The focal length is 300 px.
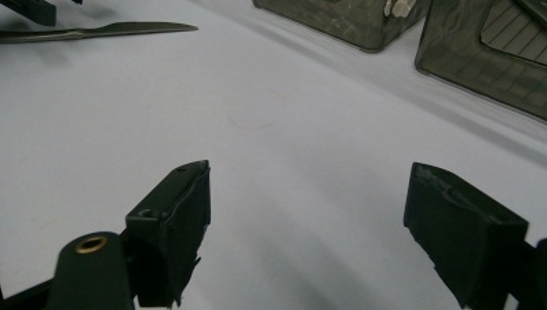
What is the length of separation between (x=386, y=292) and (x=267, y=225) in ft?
0.200

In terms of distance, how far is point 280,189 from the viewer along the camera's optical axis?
163mm

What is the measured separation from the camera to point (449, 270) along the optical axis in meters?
0.075

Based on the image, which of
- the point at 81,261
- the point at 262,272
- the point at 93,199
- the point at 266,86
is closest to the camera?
the point at 81,261

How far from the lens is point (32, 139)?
0.219 meters

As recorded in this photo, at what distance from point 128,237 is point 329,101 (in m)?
0.160

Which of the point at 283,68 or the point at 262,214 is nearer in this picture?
the point at 262,214

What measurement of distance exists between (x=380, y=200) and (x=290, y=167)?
0.052 m

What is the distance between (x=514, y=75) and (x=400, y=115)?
0.205ft

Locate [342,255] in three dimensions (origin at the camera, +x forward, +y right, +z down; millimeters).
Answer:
(135, 31, 46)

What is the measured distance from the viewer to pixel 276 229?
149 millimetres

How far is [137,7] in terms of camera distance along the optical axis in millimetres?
337

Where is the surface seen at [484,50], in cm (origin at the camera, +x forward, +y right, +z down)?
(16.8, 12.0, -6.0)

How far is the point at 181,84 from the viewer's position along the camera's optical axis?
0.236 m

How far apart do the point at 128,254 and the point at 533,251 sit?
0.088 meters

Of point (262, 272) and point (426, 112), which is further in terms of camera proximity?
point (426, 112)

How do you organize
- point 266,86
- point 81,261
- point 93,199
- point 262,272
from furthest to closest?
point 266,86, point 93,199, point 262,272, point 81,261

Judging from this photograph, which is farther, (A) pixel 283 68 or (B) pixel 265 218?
(A) pixel 283 68

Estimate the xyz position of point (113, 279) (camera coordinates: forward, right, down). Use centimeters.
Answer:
(5.4, -2.9, 2.2)

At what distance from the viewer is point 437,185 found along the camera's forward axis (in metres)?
0.083

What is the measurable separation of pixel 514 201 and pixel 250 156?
136mm

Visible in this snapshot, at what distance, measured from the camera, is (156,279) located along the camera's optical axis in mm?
68

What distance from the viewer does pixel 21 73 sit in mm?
280
